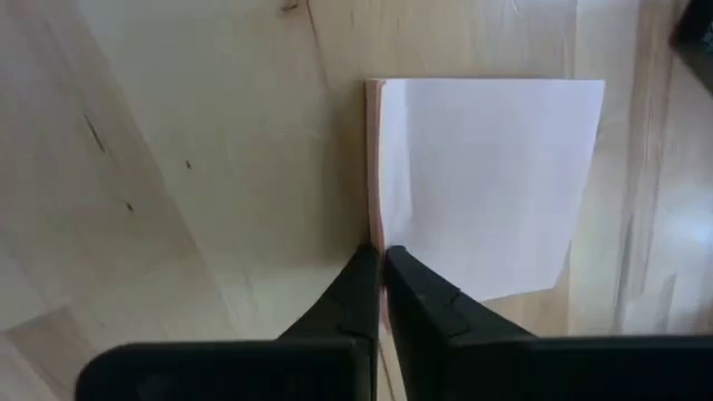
Operator: Could you estimate how far the spot at (311,231) is from the camera? (Unit: m) Use a full sentence.
Robot: Seen from the camera, the spot at (311,231) lies at a depth of 0.102 metres.
Operator: What is the distance between the camera and the spot at (478,203)? (Unit: m) Tell me briefly.
Robot: The scene depth at the spot at (478,203) is 0.123 metres.
Operator: Between the spot at (627,82) and the spot at (625,331), how far is it? (Unit: m) Use a full sentence.
Robot: The Euclidean distance from the spot at (625,331) to the spot at (627,82) measures 0.143 metres.
